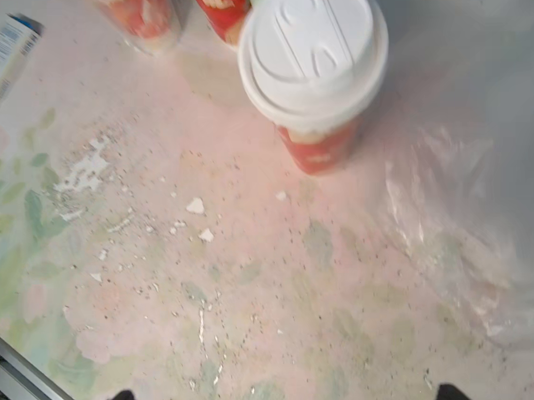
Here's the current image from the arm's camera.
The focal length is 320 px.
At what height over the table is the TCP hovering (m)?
0.249

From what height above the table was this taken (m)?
0.350

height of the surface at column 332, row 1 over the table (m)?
0.180

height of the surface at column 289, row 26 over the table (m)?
0.182

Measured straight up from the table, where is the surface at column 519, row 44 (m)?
0.000

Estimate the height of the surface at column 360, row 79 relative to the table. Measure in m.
0.178

